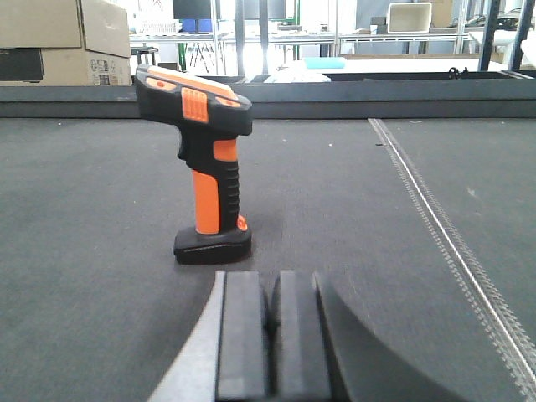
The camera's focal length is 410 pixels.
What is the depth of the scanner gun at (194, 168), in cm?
39.5
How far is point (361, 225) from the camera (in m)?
0.483
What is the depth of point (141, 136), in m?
0.872
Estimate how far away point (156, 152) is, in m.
0.766
